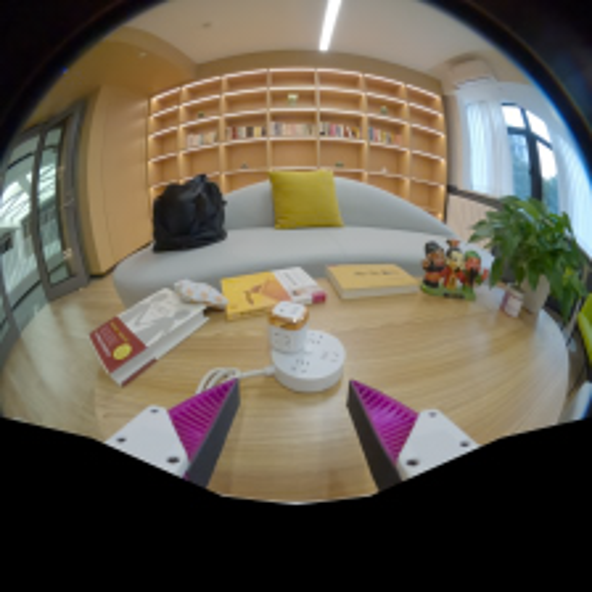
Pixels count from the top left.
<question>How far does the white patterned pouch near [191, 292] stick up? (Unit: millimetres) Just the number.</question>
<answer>64</answer>
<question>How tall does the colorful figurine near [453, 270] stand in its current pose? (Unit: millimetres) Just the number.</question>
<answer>124</answer>
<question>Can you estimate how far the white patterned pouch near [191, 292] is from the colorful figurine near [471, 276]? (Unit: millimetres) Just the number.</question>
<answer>638</answer>
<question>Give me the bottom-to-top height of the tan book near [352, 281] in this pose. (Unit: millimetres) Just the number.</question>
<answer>26</answer>
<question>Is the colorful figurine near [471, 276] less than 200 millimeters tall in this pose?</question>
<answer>Yes</answer>
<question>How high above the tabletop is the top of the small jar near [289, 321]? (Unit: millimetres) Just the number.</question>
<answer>88</answer>
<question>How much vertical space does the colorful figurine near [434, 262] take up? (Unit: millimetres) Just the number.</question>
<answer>114</answer>
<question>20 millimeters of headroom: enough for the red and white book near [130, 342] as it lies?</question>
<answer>No</answer>
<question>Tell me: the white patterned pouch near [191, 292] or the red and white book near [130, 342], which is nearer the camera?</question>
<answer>red and white book</answer>
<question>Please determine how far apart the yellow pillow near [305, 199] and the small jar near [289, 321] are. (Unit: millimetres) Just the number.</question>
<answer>1108</answer>
